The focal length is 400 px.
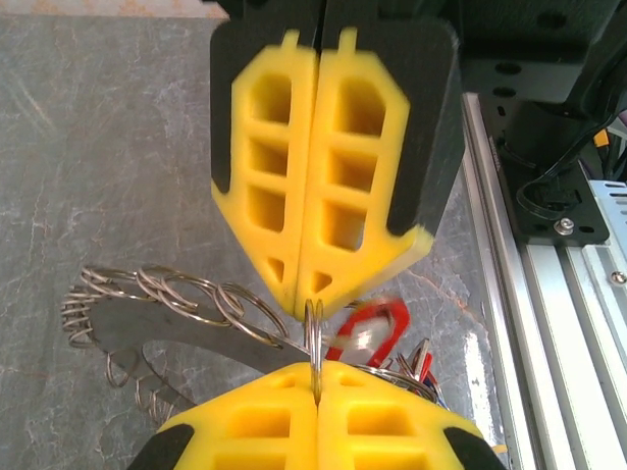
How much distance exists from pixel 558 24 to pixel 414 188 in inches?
2.12

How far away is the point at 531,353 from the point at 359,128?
0.24 m

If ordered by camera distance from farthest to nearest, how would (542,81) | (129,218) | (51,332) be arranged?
1. (129,218)
2. (51,332)
3. (542,81)

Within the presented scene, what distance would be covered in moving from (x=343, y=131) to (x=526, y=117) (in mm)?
300

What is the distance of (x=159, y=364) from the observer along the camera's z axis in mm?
263

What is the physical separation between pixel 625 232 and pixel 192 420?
14.44 inches

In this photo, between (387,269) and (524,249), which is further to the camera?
(524,249)

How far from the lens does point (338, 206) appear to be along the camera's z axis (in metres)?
0.09

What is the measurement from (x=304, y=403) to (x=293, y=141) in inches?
2.03

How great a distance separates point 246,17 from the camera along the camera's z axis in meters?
0.08

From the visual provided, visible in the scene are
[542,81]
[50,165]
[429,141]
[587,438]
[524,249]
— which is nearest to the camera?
[429,141]

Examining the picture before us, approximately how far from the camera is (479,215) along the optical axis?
331 mm

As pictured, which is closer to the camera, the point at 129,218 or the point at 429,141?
the point at 429,141

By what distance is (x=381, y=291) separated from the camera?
0.951 ft

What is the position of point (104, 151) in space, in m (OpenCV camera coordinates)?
(-0.203, -0.081, 0.387)

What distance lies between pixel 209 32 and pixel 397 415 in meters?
0.56

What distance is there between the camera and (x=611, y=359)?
0.26 metres

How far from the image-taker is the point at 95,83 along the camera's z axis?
0.46m

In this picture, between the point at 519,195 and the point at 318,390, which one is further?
the point at 519,195

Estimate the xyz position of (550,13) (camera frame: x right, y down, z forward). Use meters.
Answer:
(0.052, -0.048, 0.087)

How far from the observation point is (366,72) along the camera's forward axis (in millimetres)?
75

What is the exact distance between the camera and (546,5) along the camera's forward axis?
0.09m

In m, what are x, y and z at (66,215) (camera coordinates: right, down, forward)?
(-0.211, -0.017, 0.340)
